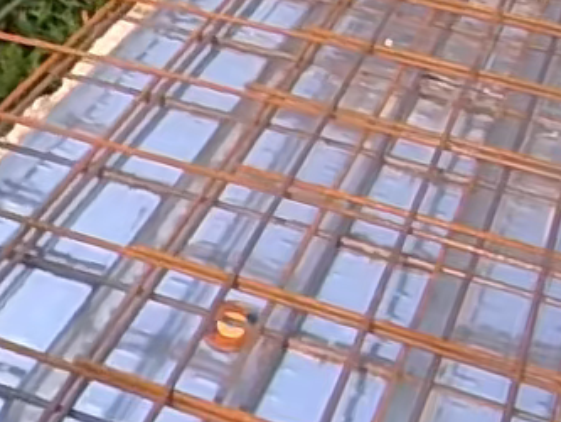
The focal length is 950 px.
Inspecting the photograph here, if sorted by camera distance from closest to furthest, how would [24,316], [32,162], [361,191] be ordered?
[24,316] < [361,191] < [32,162]

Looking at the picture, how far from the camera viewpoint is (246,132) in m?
1.20

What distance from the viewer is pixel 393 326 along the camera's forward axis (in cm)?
99.5

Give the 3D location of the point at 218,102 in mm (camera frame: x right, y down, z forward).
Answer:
(-82, -145, 1261)

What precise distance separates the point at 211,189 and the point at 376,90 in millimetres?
322

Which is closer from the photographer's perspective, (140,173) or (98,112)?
(140,173)

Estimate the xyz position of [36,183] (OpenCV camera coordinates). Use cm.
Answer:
(-32.0, -3.8, 127.2)

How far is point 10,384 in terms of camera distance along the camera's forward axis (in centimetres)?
96.1

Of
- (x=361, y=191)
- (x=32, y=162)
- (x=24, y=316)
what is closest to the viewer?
(x=24, y=316)

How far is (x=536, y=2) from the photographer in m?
1.45

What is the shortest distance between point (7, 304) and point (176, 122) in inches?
13.12

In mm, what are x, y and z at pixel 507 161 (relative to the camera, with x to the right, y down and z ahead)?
(283, -62, 1162)

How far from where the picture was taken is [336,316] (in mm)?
955

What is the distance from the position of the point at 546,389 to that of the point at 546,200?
1.031ft

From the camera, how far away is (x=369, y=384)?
0.95 m

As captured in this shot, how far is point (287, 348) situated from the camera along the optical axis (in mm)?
983

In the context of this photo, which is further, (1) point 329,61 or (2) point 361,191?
(1) point 329,61

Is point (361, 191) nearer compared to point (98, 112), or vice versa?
point (361, 191)

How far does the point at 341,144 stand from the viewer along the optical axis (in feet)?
3.94

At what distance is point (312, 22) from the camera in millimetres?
1424

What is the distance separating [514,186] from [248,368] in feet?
1.55

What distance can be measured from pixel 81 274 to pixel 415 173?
0.41m

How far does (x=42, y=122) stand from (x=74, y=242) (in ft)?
1.11
